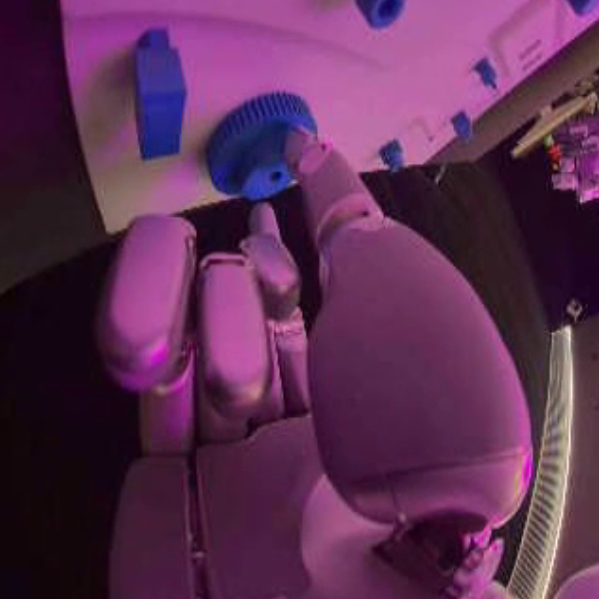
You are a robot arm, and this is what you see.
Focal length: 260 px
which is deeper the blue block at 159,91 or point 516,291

Point 516,291

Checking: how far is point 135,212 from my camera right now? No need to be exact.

5 in

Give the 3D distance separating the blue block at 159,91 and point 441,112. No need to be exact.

9 in

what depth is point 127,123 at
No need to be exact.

3 in

